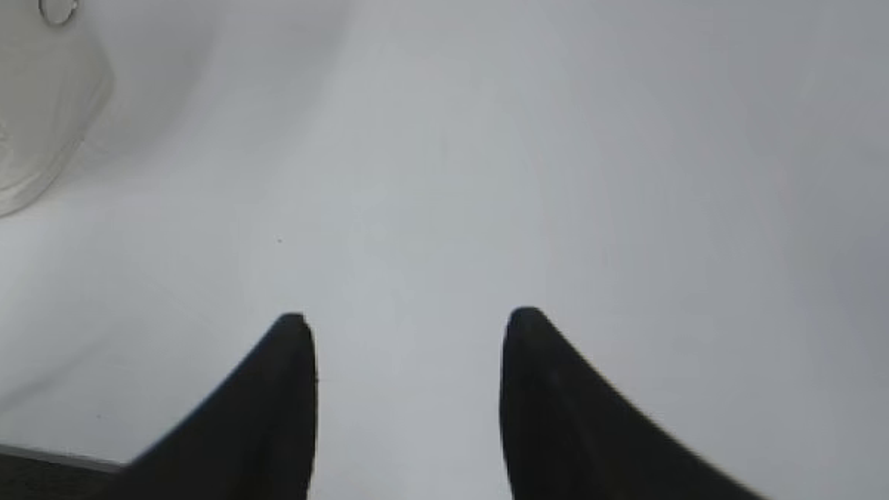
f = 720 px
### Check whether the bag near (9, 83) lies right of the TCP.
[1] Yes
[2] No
[2] No

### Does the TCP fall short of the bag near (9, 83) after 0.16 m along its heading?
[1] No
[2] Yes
[2] Yes

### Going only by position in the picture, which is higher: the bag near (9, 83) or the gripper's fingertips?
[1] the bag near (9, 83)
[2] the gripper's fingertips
[1] the bag near (9, 83)

